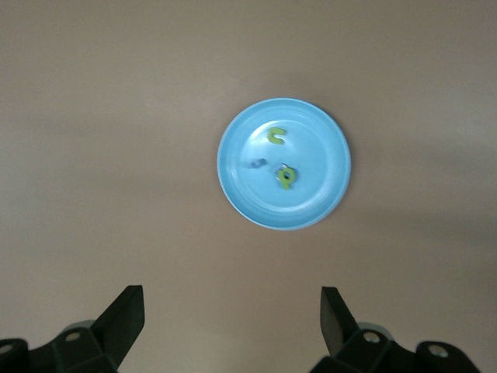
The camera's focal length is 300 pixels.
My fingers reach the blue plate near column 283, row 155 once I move 61 mm right, 88 mm up and 315 mm forward.
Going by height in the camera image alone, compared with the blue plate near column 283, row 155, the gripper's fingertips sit lower.
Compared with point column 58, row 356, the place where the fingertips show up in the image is higher.
